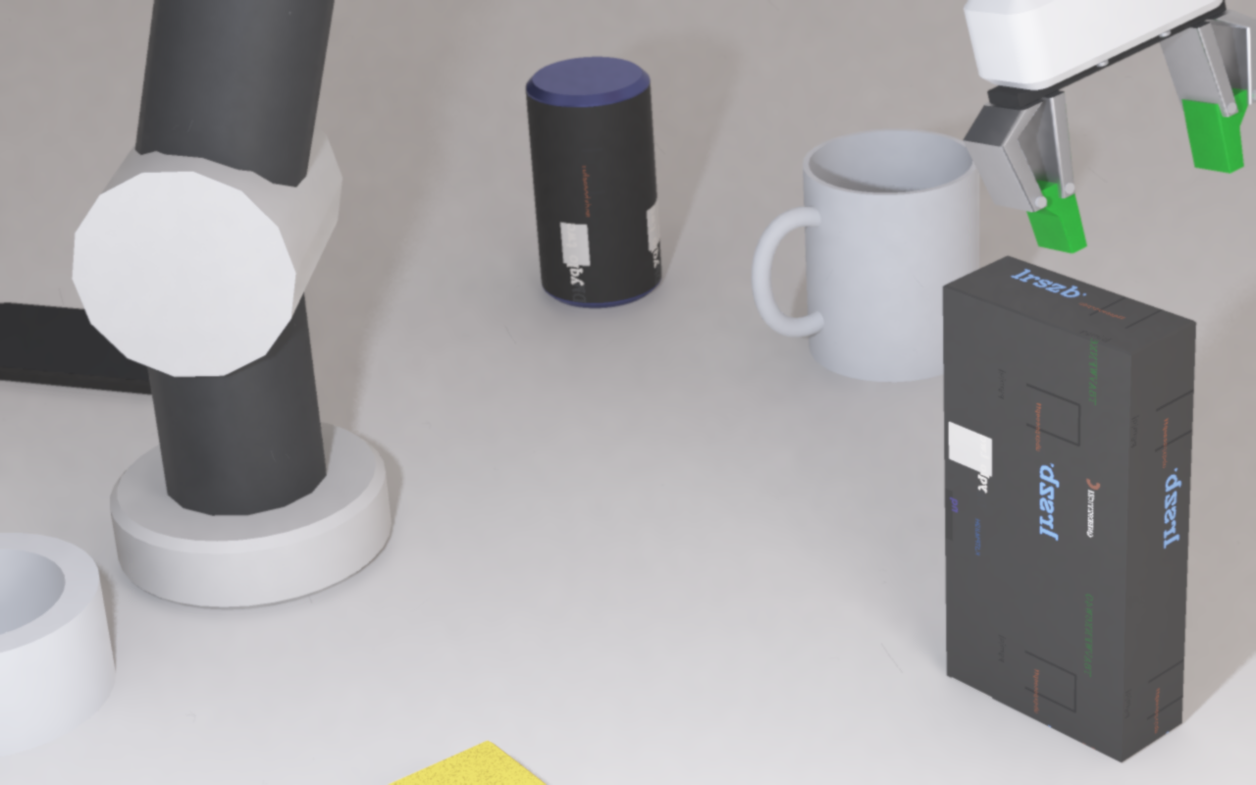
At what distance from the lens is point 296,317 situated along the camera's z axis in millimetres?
1209

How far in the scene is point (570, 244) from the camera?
1463 mm

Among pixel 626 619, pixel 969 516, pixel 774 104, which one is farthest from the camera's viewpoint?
pixel 774 104

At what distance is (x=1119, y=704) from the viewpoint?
1.064 metres

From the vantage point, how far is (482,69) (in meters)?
1.828

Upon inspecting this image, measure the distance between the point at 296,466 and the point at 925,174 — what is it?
383mm

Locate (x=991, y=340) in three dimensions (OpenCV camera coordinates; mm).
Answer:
(138, -20, 1048)

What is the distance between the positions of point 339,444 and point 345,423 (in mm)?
96

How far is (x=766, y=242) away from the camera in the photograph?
1356 mm

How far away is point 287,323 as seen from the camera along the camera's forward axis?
1.202 m

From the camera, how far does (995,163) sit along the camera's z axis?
110.8 centimetres

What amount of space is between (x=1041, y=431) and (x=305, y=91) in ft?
1.122

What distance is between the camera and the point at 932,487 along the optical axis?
1.283 meters

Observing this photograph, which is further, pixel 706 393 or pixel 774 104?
pixel 774 104

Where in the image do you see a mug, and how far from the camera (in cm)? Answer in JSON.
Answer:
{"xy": [877, 250], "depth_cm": 135.0}

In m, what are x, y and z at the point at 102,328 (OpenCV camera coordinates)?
(-0.223, -0.027, 1.172)

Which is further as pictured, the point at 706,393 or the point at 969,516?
the point at 706,393

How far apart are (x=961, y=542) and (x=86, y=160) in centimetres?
80.6
